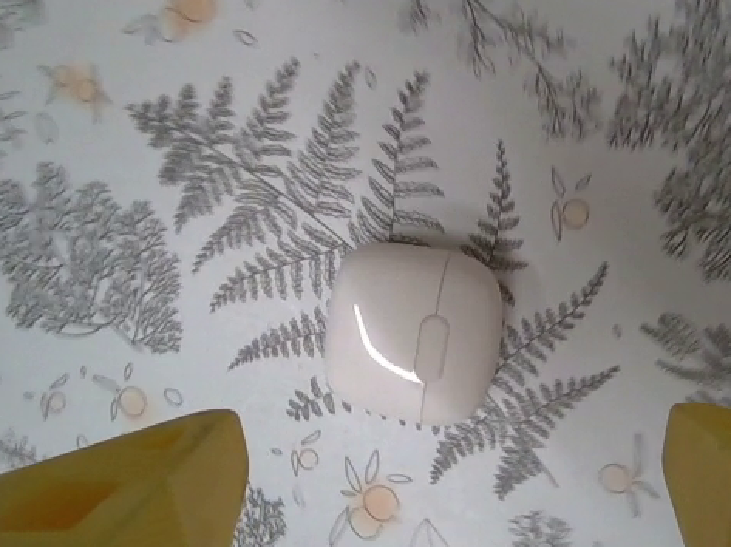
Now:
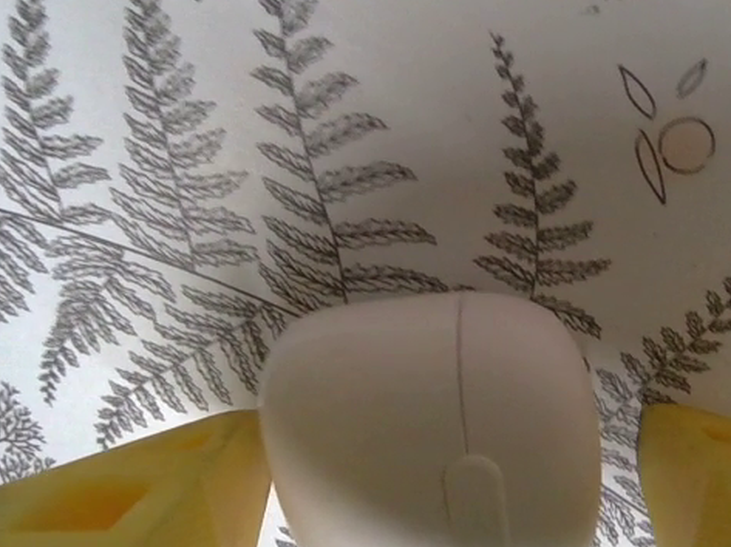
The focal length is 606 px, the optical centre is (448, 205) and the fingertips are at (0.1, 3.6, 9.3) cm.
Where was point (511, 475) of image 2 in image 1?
[453, 335]
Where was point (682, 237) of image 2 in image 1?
[565, 260]
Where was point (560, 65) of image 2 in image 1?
[525, 162]
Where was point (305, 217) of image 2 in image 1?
[382, 201]
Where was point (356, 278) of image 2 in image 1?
[397, 241]
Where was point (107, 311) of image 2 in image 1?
[255, 226]
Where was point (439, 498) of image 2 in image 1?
[416, 334]
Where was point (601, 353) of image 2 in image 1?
[513, 316]
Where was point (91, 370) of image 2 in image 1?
[229, 258]
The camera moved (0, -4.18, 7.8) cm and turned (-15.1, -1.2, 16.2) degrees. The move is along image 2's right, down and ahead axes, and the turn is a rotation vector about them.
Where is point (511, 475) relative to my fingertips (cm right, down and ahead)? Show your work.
Same point in image 1: (453, 335)
Lens distortion: small
Without the rotation = (453, 335) rotated by (15.1, 1.2, -16.2) degrees = (478, 167)
Disparity in y = 167 - 475 = -308 px
Pixels from centre = 167 - 205 = -38 px
Depth = (focal length * move down - pixels from centre * move ahead) / disparity = (606 * (-4.18) - (-38) * 7.8) / (-308) = (-2533.08 - (-296.4)) / (-308) = -2236.68 / (-308) = 7.3 cm
Right of the camera = (x - centre x) * depth / focal length = (511 - 448) * 7.3 / 606 = 0.8 cm
Down from the camera = (y - centre y) * depth / focal length = (475 - 205) * 7.3 / 606 = 3.3 cm
From the fingertips = (right, down, depth) - fingertips = (0.8, 3.3, 7.3) - (0.1, 3.6, 9.3) = (0.7, -0.3, -2.0) cm
Is that point where the fingertips would close? maybe
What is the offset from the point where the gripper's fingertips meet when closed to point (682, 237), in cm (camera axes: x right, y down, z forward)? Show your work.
Same point in image 1: (565, 260)
Lens distortion: small
Without the rotation = (565, 260) rotated by (15.1, 1.2, -16.2) degrees = (568, 63)
Disparity in y = 63 - 237 = -174 px
Pixels from centre = 63 - 205 = -142 px
Depth = (focal length * move down - pixels from centre * move ahead) / disparity = (606 * (-4.18) - (-142) * 7.8) / (-174) = (-2533.08 - (-1107.6)) / (-174) = -1425.48 / (-174) = 8.2 cm
Right of the camera = (x - centre x) * depth / focal length = (682 - 448) * 8.2 / 606 = 3.2 cm
Down from the camera = (y - centre y) * depth / focal length = (237 - 205) * 8.2 / 606 = 0.4 cm
From the fingertips = (right, down, depth) - fingertips = (3.2, 0.4, 8.2) - (0.1, 3.6, 9.3) = (3.1, -3.2, -1.1) cm
Is that point where the fingertips would close? no
